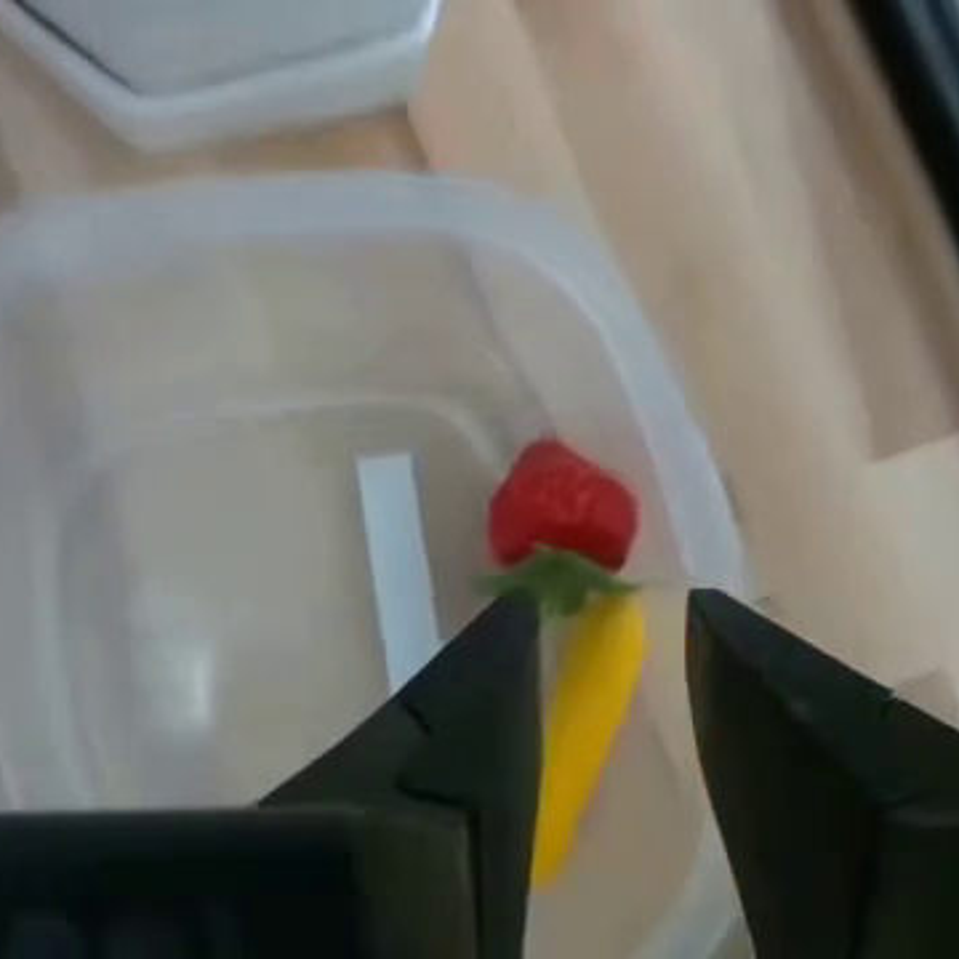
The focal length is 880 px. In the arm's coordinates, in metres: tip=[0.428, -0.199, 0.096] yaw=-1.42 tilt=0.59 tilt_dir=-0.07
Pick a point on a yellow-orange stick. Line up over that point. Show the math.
Yellow-orange stick: pixel (584, 707)
Going straight down, the gripper lands at: (533, 648)
Offset right in the picture ≈ 0.007 m
Offset up in the picture ≈ -0.012 m
Picture right, in the arm's axes = (cos(yaw), sin(yaw)) = (cos(-1.42), sin(-1.42)) = (0.150, -0.989)
Picture up, in the arm's axes = (-sin(yaw), cos(yaw)) = (0.989, 0.150)
Move = offset right × picture right + offset up × picture up = 0.007 × (0.150, -0.989) + (-0.012) × (0.989, 0.150) = (-0.011, -0.009) m
New position = tip + move = (0.428, -0.199) + (-0.011, -0.009) = (0.417, -0.208) m
Distance to move = √((-0.011)² + (-0.009)²) = 0.014 m
Lined up before moving (within 0.02 m)? 0.014 < 0.02, so yes
